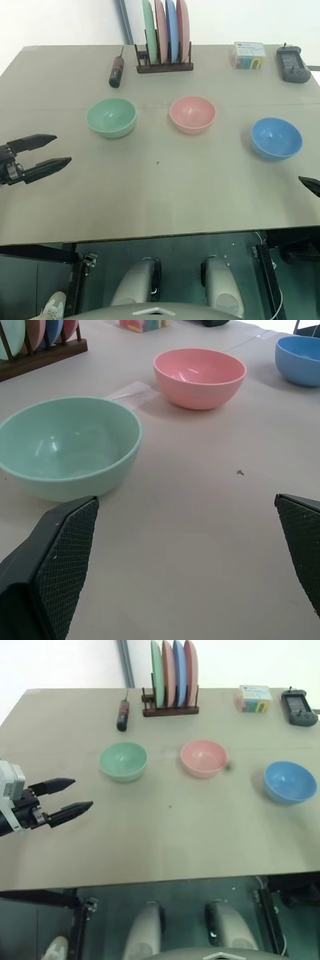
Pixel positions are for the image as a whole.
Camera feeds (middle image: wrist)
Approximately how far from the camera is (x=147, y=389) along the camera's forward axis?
1.402 feet

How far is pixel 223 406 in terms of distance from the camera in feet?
1.290

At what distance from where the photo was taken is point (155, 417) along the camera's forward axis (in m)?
0.367

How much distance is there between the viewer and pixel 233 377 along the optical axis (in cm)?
38.2

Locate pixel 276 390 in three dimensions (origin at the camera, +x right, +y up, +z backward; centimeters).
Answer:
(19.7, 15.2, -43.9)

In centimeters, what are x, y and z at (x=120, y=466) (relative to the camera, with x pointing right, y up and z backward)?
(-3.3, 1.1, -21.9)

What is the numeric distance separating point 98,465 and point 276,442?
22.1 cm

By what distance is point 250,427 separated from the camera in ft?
1.159

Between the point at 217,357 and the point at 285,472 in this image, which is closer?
the point at 285,472

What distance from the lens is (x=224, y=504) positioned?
25.4 cm

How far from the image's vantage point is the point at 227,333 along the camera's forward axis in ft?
2.198

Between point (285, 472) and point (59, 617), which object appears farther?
point (285, 472)

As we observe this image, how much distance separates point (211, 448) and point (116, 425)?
0.116 meters

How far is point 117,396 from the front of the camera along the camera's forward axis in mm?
407

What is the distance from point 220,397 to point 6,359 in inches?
14.70

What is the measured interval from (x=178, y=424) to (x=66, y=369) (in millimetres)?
267

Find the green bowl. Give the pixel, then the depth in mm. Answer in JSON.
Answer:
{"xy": [66, 447], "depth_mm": 294}

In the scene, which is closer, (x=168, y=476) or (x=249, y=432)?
(x=168, y=476)
